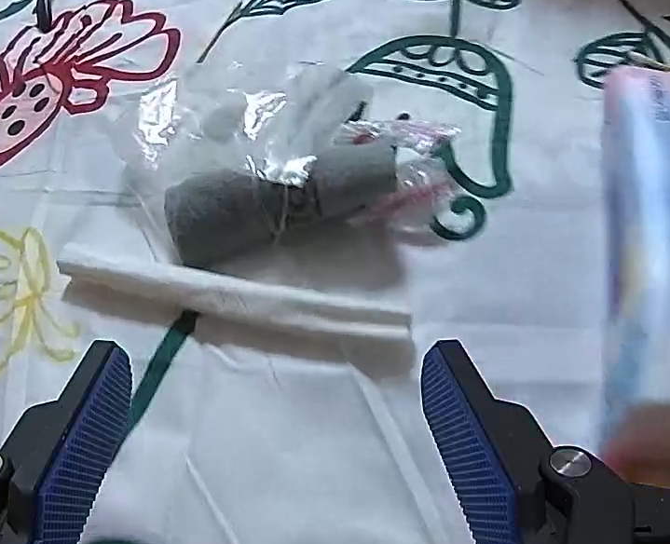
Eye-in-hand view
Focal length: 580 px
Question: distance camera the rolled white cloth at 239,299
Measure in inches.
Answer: 7.5

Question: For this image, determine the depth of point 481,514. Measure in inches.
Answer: 3.4

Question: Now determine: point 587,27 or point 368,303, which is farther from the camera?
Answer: point 587,27

